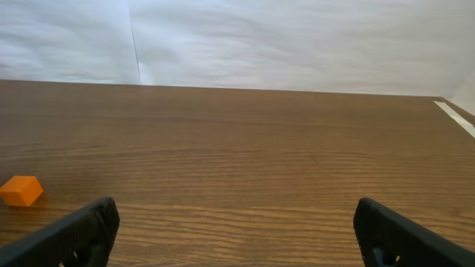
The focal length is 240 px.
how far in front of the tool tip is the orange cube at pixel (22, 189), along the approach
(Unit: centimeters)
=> Around 11.7 centimeters forward.
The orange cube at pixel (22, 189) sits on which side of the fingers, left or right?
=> Left, I think.
